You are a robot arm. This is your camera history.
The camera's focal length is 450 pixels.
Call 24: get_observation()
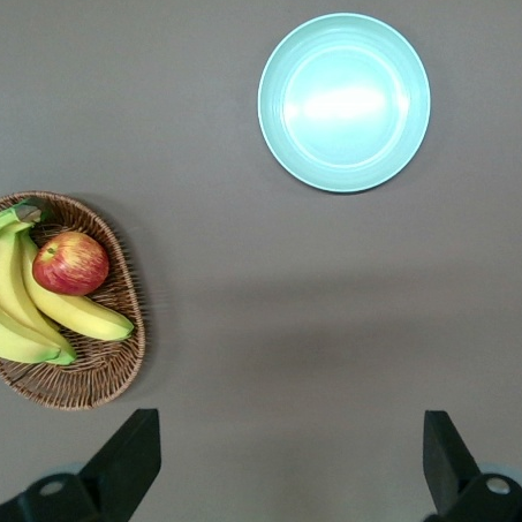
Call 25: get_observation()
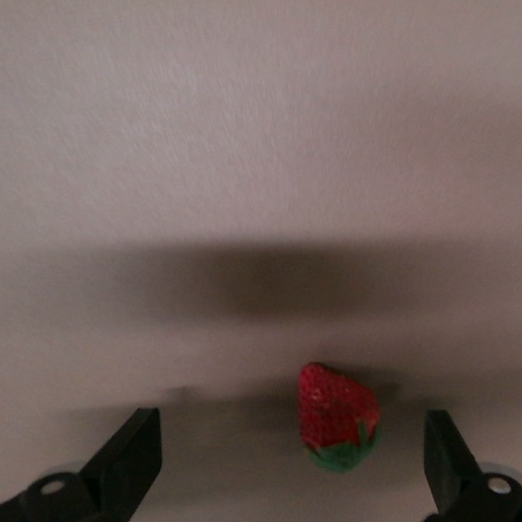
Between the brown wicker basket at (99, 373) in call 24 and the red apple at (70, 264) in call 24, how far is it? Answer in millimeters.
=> About 168mm, straight-line.
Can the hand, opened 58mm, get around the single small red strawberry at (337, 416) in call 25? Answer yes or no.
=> Yes.
